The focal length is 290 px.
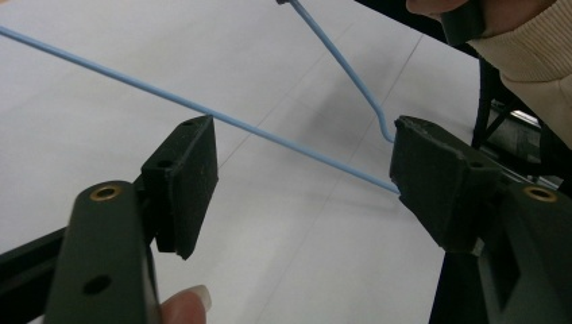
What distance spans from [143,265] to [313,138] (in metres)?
0.244

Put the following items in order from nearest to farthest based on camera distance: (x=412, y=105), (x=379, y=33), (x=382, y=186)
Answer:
(x=382, y=186) → (x=412, y=105) → (x=379, y=33)

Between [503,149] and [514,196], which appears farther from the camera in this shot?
[503,149]

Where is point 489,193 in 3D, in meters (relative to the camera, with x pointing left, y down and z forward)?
(-0.055, 0.009, 0.078)

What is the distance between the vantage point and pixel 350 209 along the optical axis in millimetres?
254

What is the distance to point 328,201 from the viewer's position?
25.4 centimetres

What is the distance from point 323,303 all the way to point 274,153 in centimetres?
13.0

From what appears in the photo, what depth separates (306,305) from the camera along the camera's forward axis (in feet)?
0.677

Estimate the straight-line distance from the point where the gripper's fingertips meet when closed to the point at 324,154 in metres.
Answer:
0.176

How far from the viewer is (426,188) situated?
0.308ft

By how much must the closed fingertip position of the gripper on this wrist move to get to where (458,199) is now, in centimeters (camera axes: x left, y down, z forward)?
(-4.3, 1.5, -2.7)

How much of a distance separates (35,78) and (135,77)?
0.082 m

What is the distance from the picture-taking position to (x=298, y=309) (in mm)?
204

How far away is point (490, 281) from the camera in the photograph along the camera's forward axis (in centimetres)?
7.1

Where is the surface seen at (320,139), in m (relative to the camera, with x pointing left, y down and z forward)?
(-0.034, -0.022, 0.289)

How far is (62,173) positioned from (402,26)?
17.92 inches

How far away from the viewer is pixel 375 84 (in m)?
0.350

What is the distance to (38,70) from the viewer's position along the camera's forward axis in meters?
0.267

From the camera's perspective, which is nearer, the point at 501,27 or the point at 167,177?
the point at 167,177

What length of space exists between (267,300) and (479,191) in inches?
6.54

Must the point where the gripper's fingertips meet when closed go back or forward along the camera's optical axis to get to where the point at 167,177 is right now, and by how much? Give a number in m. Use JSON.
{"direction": "back", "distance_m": 0.034}

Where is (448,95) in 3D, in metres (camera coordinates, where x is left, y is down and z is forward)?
(-0.204, -0.084, 0.366)

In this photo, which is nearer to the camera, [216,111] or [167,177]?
[167,177]

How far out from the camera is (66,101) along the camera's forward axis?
0.256 m

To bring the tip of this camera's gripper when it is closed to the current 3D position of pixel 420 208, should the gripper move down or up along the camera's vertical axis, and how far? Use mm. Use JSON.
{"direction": "down", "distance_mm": 20}

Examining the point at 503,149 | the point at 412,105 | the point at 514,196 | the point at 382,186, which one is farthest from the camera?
the point at 503,149

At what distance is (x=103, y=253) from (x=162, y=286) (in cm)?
16.2
